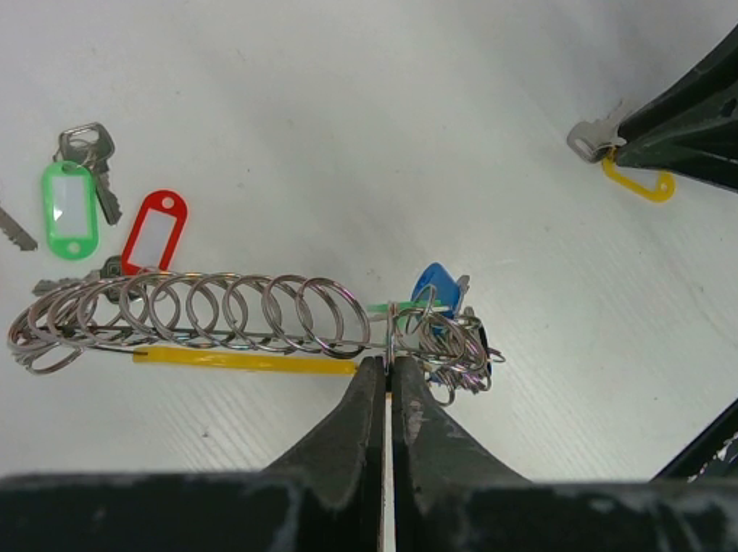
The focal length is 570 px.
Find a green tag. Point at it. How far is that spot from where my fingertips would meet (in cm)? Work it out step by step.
Where the fingertips would meet: pixel (388, 365), depth ≈ 14.9 cm
Green tag: pixel (67, 183), depth ≈ 27.3 cm
Forward = object depth - fingertip depth = 27.3 - 14.9 = 12.4 cm
Right of the fingertips ≈ -15.8 cm
Down from the fingertips ≈ -7.2 cm
Distance = √(forward² + right² + down²) = √(12.4² + (-15.8)² + (-7.2)²) = 21.3 cm
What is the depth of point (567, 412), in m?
0.314
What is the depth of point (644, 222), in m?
0.332
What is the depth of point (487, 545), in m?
0.031
